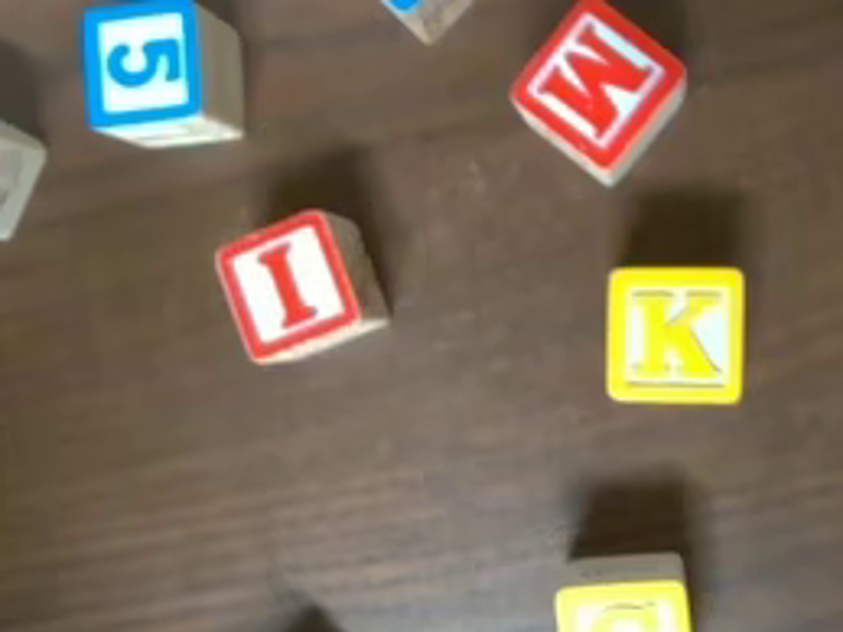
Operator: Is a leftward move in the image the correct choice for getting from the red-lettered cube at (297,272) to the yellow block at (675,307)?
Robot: no
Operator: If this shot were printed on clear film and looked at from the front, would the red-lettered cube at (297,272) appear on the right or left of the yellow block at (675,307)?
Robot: left
